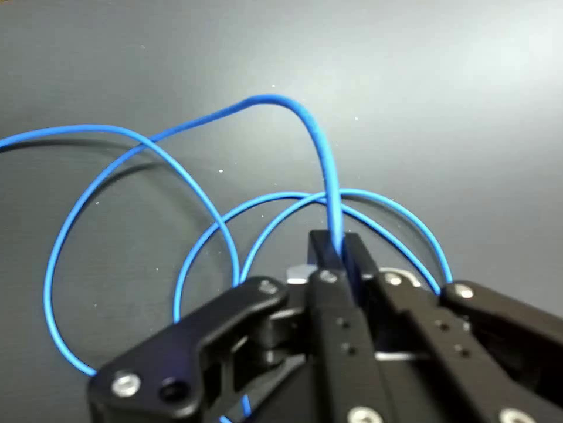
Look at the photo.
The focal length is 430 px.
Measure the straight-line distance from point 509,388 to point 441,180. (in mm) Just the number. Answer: 387
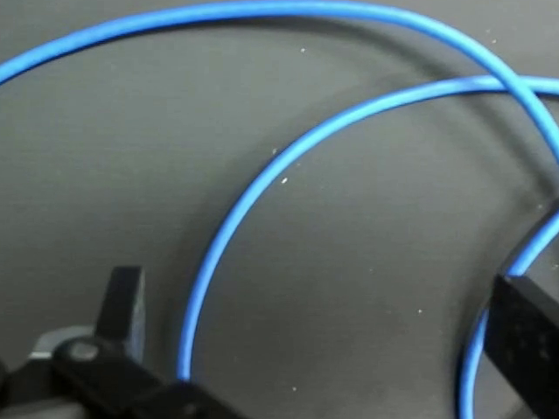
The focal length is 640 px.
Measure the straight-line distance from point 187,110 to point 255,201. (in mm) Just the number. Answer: 48
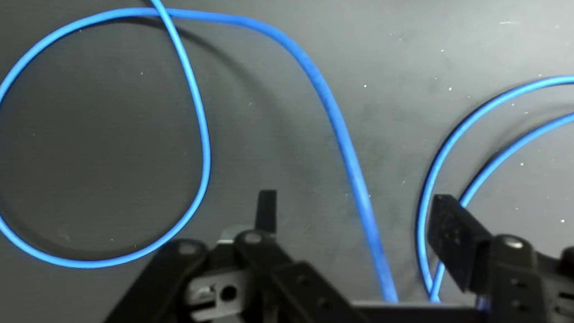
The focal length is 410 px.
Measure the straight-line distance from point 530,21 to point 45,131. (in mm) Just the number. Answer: 407
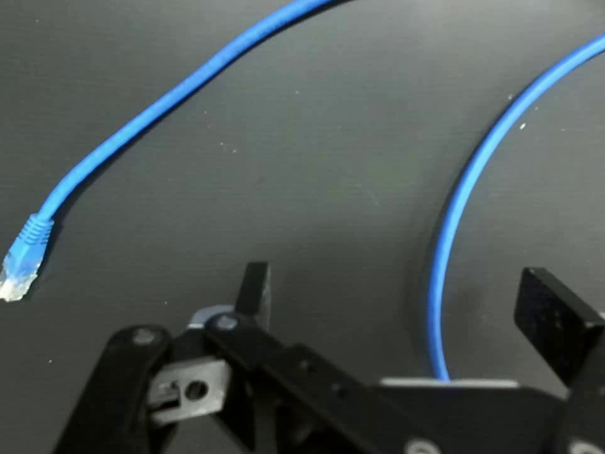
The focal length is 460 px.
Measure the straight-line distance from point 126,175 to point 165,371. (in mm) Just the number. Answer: 126
